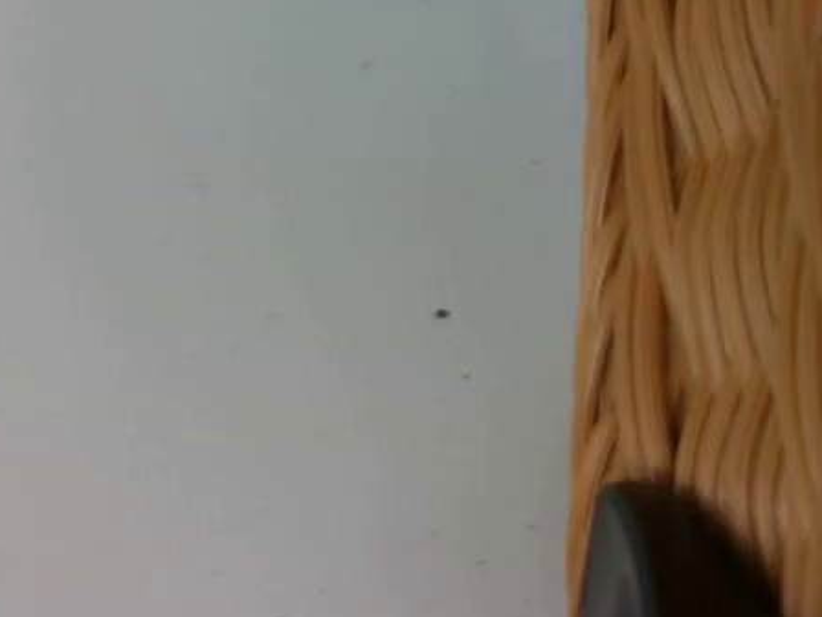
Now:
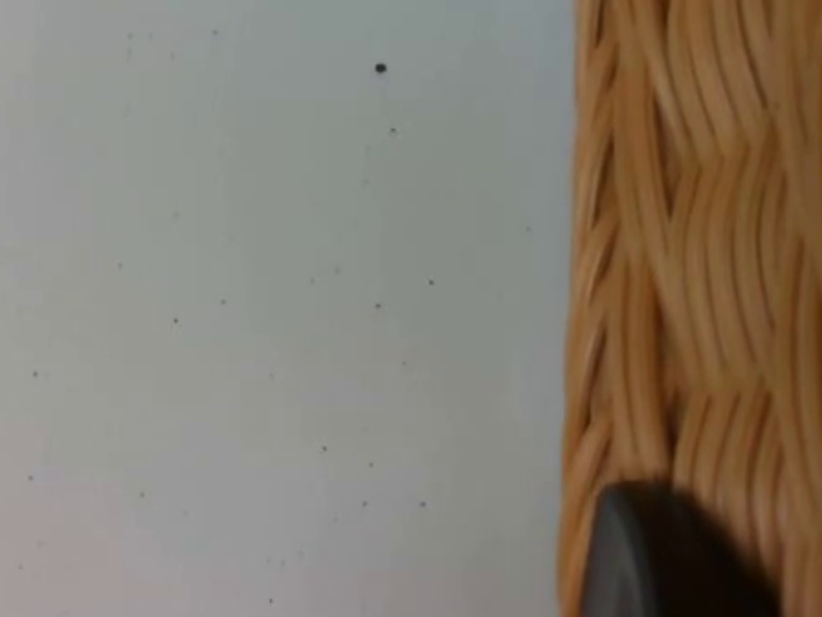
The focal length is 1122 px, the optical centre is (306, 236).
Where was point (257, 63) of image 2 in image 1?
[308, 338]
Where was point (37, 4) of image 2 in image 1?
[84, 327]
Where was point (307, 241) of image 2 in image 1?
[380, 514]
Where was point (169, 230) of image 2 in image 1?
[239, 531]
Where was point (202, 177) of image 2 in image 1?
[266, 468]
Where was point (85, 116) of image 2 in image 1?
[143, 431]
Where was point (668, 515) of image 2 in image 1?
on the gripper
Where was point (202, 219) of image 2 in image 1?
[271, 513]
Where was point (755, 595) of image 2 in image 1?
on the gripper
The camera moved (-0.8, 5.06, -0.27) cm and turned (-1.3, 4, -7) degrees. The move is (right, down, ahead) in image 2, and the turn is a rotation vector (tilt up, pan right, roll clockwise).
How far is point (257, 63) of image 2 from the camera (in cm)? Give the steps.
Same point in image 1: (308, 338)
Lens distortion: small
Without the rotation = (308, 338) rotated by (1.3, -4, 7) degrees = (219, 307)
Disparity in y = 307 - 63 = 244 px
Pixels from centre = 307 - 236 = 71 px
Depth = (focal length × move down - pixels from centre × move ahead) / disparity = (1122 × 5.06 - 71 × (-0.27)) / 244 = (5677.32 - (-19.17)) / 244 = 5696.49 / 244 = 23.3 cm
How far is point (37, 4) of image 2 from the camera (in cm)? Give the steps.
Same point in image 1: (84, 327)
Lens distortion: small
Without the rotation = (84, 327) rotated by (1.3, -4, 7) degrees = (-6, 270)
Disparity in y = 270 - 4 = 266 px
Pixels from centre = 270 - 236 = 34 px
Depth = (focal length × move down - pixels from centre × move ahead) / disparity = (1122 × 5.06 - 34 × (-0.27)) / 266 = (5677.32 - (-9.18)) / 266 = 5686.5 / 266 = 21.4 cm
